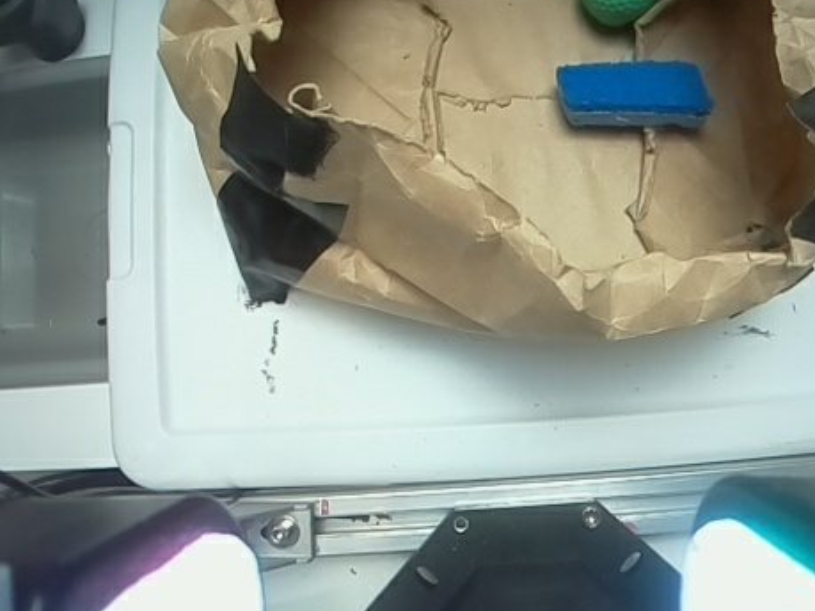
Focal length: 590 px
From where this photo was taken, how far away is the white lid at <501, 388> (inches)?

11.6 in

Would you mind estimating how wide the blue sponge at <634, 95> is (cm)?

3.2 cm

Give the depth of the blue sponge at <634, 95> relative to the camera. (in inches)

11.2 in

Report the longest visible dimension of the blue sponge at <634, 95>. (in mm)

75 mm

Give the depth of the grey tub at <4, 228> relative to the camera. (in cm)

31.1 cm

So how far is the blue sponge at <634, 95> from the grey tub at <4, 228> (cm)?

34.6 cm

